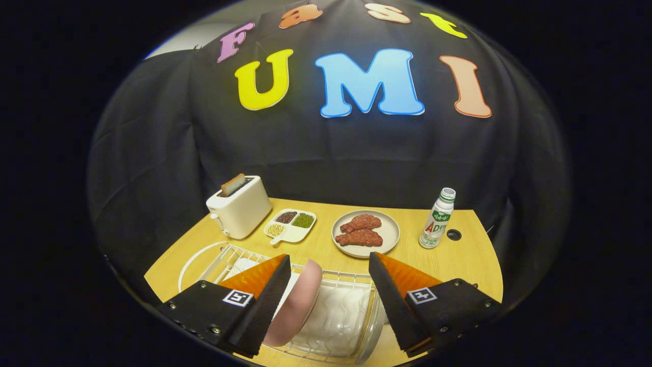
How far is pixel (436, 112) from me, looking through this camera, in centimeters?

Approx. 42.2 cm

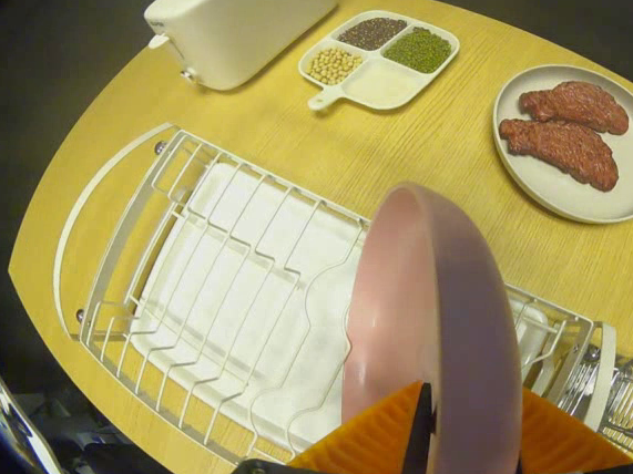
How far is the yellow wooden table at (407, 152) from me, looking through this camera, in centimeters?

Approx. 33.0 cm

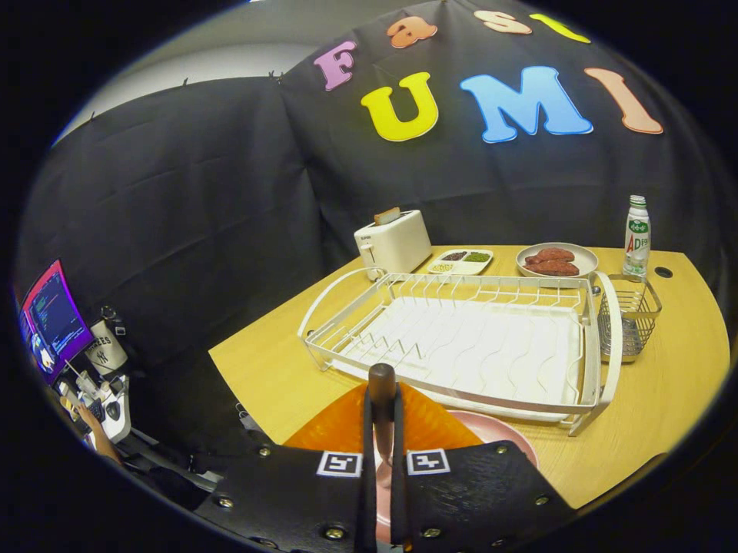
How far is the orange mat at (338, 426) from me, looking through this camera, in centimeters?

Approx. 9.0 cm

